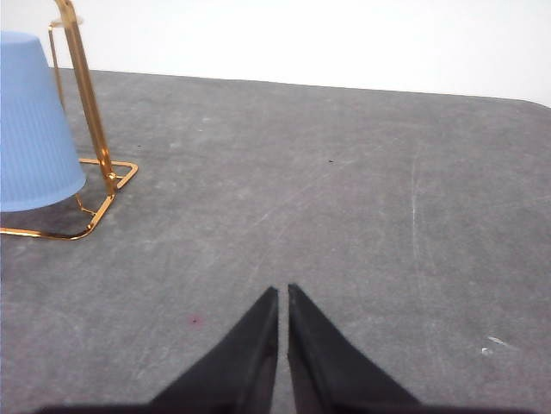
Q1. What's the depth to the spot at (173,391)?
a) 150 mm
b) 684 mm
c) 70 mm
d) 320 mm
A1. c

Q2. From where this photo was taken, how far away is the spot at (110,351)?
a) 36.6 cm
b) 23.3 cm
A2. b

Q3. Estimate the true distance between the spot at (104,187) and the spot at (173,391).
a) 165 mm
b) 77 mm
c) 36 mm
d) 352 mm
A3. d

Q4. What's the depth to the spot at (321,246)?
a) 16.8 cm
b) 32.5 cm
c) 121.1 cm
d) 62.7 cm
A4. b

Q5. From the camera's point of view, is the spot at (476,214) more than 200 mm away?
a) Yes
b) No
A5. a

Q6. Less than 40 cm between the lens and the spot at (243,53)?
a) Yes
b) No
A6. b

